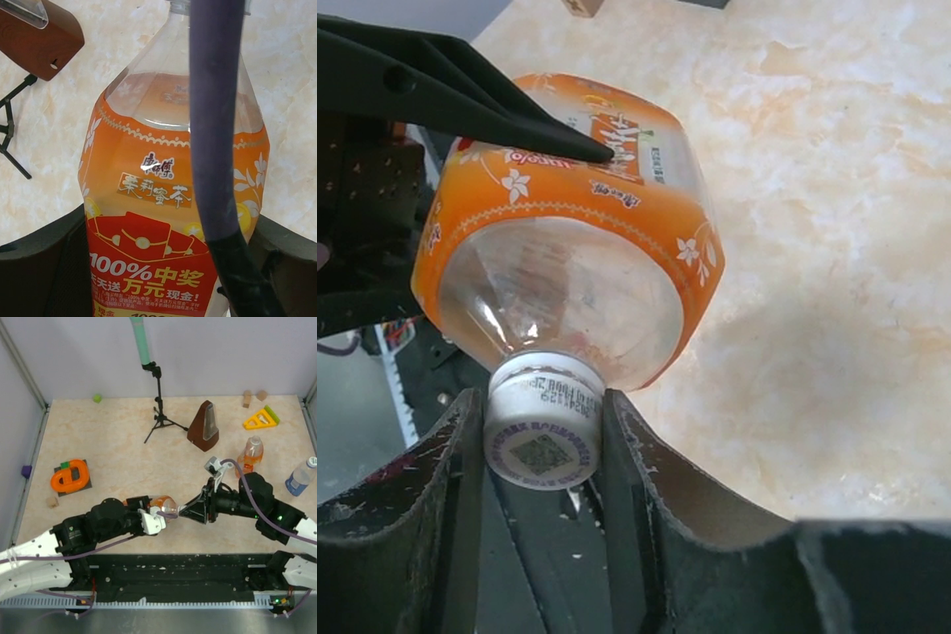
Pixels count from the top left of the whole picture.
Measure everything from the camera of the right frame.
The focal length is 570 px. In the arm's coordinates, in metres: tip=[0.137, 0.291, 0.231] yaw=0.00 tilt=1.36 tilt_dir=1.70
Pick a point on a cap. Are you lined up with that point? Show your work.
Cap: pixel (542, 429)
Where the gripper would land, going straight down: (548, 399)
Offset right in the picture ≈ 0.008 m
Offset up in the picture ≈ -0.013 m
Picture right, in the arm's axes = (cos(yaw), sin(yaw)) = (cos(0.00), sin(0.00)) = (1.000, 0.000)
Picture up, in the arm's axes = (-sin(yaw), cos(yaw)) = (0.000, 1.000)
Move = offset right · picture right + offset up · picture up = 0.008 · (1.000, 0.000) + (-0.013) · (0.000, 1.000) = (0.008, -0.013) m
Target = tip + move = (0.137, 0.291) + (0.008, -0.013) = (0.145, 0.278) m
Distance to move = √(0.008² + (-0.013)²) = 0.015 m
Lined up (within 0.02 m)? 0.015 < 0.02, so yes
